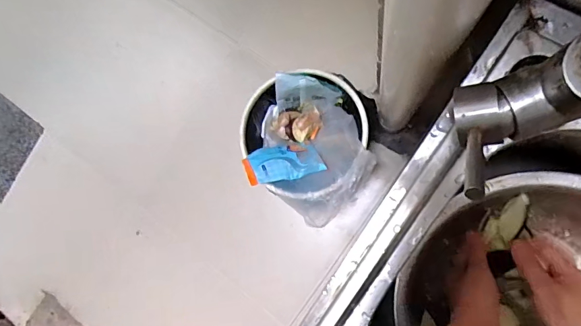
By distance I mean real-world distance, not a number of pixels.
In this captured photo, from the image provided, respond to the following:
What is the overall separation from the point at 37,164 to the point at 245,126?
78.8 cm

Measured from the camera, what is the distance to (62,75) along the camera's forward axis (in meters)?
1.217

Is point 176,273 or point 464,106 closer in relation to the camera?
point 464,106

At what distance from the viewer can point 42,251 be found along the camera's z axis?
3.929ft

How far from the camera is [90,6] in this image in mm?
1143

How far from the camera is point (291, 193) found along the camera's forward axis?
0.783 meters

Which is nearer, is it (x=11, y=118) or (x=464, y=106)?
(x=464, y=106)

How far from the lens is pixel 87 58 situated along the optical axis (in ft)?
3.902

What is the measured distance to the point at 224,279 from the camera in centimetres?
116.0

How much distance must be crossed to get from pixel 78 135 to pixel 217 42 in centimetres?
52.5

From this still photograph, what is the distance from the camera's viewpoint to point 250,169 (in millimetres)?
767

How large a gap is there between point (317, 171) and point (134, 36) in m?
0.754

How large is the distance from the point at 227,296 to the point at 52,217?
0.611m

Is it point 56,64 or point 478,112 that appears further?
point 56,64

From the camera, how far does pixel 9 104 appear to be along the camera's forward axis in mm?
1227

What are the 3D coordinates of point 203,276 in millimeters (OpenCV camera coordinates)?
(-261, 342, 1176)

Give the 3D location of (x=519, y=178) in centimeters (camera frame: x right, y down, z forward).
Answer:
(22.8, 1.6, 39.8)

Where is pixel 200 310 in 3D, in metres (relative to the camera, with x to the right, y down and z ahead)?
(-0.265, 0.435, 1.146)

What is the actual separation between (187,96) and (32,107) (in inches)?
19.45

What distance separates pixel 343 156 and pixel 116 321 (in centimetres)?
88.9

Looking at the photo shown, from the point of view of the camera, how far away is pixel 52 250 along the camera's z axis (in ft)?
3.965
